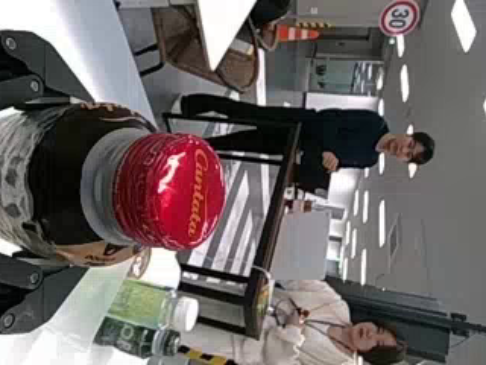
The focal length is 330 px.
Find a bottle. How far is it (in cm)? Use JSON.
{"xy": [148, 306], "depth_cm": 40.8}
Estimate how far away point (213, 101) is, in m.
2.29
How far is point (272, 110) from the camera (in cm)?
215.2
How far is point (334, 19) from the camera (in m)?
6.88
